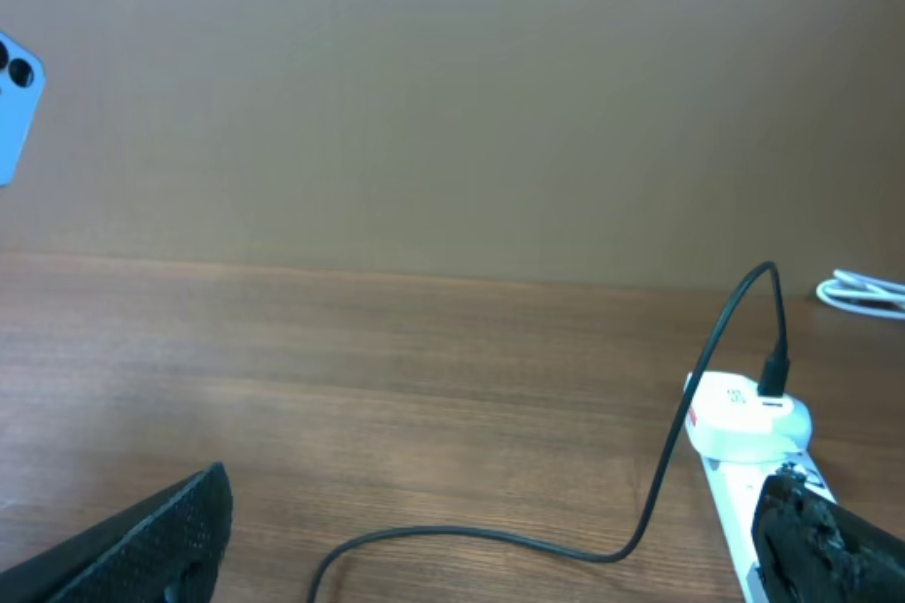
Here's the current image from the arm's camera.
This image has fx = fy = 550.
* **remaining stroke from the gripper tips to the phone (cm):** 19.8
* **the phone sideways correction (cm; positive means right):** -22.9
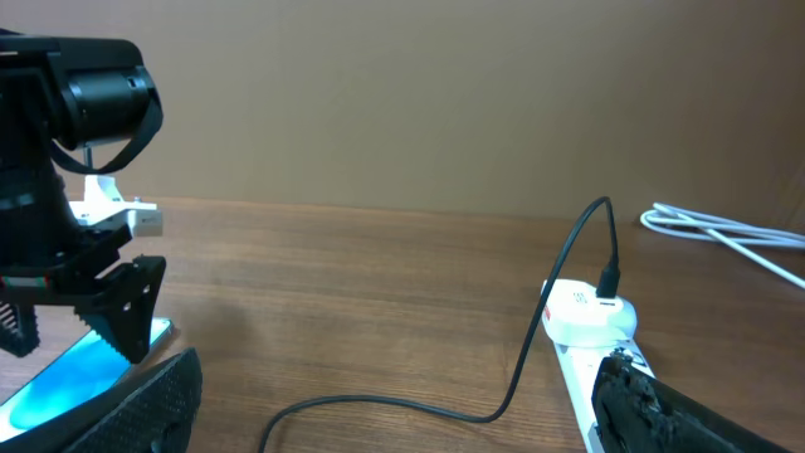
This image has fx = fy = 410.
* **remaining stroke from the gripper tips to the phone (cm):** 17.5
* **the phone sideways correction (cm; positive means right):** -24.9
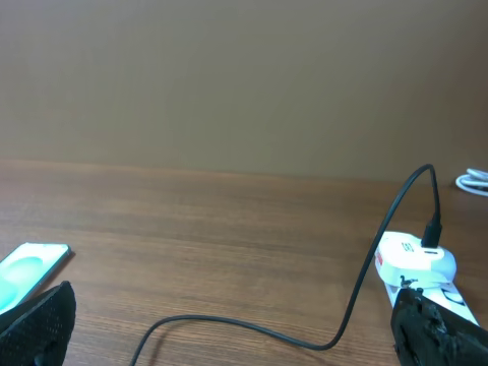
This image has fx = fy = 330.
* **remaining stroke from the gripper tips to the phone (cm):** 20.0
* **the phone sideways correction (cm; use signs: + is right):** -24.4
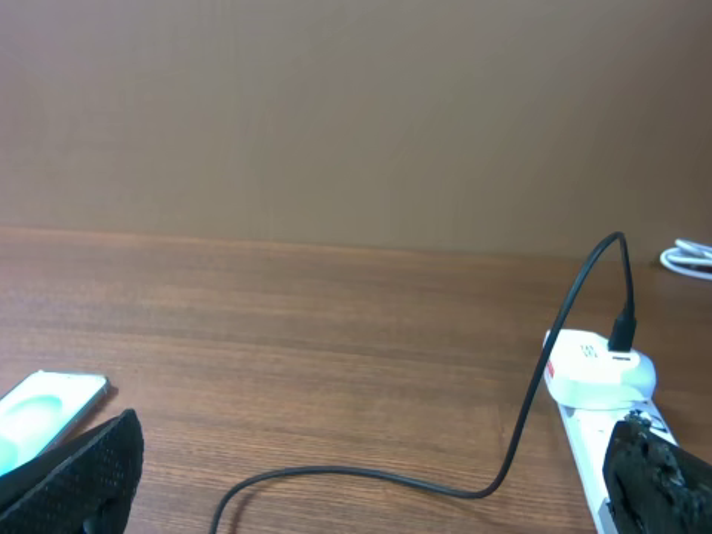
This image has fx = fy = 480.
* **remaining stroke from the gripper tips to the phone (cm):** 19.4
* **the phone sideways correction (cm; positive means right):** -24.3
